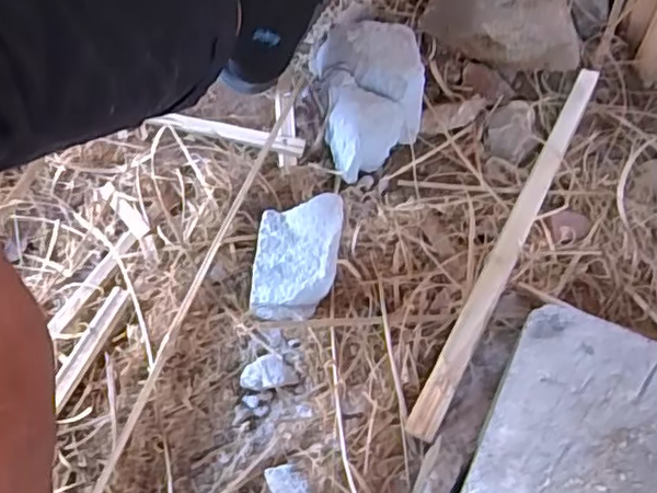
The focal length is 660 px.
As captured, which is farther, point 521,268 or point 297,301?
point 521,268

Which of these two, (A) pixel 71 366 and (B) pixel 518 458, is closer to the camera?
(B) pixel 518 458

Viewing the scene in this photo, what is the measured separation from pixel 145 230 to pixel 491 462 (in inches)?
15.10

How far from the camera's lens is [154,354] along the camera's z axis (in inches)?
22.72

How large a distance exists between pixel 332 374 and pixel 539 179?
32.9 centimetres

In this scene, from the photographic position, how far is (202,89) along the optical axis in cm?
59.4

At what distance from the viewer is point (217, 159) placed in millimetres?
696

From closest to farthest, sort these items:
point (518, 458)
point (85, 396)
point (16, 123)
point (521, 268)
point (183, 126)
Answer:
point (16, 123), point (518, 458), point (85, 396), point (521, 268), point (183, 126)

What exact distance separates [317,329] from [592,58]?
0.582 meters

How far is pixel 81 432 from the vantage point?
533 mm

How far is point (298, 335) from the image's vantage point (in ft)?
1.990

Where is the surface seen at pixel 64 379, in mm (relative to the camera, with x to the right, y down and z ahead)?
(-223, 112, 553)

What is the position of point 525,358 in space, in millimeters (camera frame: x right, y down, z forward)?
(159, 91, 531)

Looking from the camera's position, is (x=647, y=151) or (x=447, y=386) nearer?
(x=447, y=386)

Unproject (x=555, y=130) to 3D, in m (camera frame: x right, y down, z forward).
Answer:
(0.265, -0.135, 0.765)

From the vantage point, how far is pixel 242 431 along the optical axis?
1.847ft

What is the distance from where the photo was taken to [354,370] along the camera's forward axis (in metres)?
0.594

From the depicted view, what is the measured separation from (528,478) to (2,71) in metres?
0.414

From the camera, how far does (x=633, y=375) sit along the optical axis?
52.5cm

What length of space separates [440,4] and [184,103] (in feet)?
1.386

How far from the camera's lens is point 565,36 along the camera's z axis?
825 millimetres

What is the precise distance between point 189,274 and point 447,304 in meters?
0.249

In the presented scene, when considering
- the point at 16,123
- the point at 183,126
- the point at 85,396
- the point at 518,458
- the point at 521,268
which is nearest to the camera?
the point at 16,123
